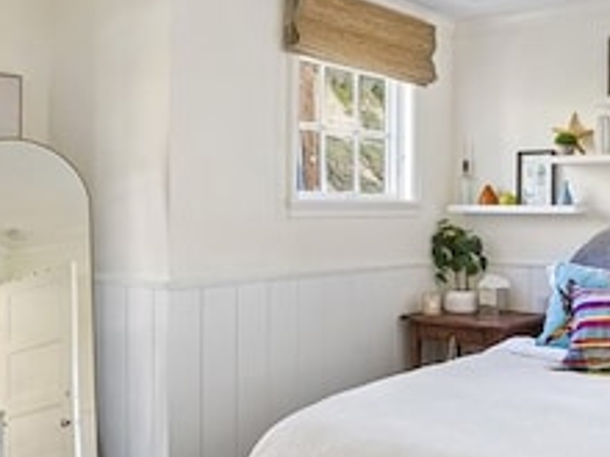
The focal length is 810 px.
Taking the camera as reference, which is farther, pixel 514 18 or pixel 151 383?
pixel 514 18

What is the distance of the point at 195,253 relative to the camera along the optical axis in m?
3.28

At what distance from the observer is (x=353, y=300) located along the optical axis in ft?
13.0

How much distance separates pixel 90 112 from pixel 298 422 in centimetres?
182

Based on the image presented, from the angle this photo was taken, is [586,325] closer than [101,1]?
Yes

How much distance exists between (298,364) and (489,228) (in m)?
1.42

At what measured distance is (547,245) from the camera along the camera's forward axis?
13.7ft

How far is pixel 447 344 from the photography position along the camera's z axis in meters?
4.15

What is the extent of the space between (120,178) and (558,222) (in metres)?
2.20

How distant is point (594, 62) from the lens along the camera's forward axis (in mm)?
4009

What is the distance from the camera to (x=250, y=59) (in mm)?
3479

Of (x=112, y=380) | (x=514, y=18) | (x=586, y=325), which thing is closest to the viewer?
(x=586, y=325)

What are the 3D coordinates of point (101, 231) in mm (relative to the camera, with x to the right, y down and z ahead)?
(-826, 13, 3531)

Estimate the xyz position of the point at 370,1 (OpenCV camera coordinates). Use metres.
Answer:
(0.34, -1.11, 3.97)

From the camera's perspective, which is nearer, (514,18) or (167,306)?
(167,306)

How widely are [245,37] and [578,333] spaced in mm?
1812

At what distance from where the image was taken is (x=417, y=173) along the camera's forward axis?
435 centimetres

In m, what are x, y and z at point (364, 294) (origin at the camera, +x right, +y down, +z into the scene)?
(0.31, 0.33, 4.02)

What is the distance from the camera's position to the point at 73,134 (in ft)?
12.0

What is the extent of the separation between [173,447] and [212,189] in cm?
102

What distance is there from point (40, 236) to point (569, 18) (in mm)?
2762

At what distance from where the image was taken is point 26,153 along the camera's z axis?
10.9 feet

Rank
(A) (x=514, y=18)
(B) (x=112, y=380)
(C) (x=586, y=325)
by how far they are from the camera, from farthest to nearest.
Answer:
(A) (x=514, y=18) > (B) (x=112, y=380) > (C) (x=586, y=325)
